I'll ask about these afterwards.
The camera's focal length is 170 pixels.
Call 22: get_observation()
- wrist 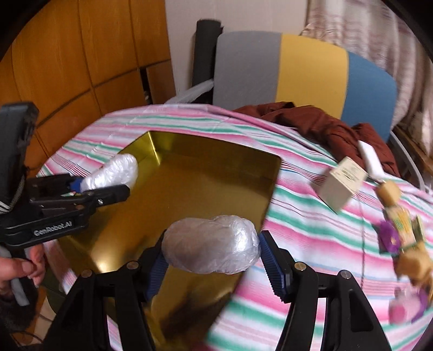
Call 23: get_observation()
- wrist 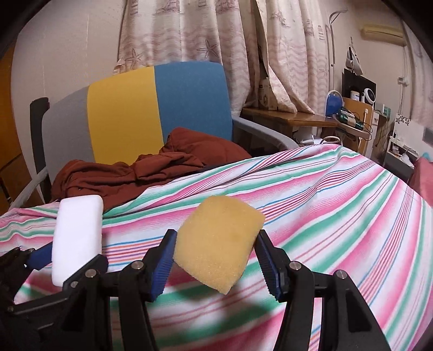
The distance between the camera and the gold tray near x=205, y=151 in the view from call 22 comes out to 29.1 cm.
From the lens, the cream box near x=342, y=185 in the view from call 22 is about 18.6 cm away.
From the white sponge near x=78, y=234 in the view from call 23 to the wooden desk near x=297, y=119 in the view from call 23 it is 94.4 cm.
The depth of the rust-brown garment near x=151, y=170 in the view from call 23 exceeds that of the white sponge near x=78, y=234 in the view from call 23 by 16.1 cm.
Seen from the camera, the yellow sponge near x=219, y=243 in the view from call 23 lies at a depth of 10.3 cm.
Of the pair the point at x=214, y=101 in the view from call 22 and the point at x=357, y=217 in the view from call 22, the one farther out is the point at x=214, y=101 in the view from call 22.
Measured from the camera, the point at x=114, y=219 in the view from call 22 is 23.2 cm away.
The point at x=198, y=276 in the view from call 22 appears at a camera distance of 17.3 cm.
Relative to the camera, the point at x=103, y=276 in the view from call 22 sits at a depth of 6.4 cm.
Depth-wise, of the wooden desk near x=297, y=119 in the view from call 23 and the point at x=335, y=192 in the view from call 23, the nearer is the point at x=335, y=192 in the view from call 23.
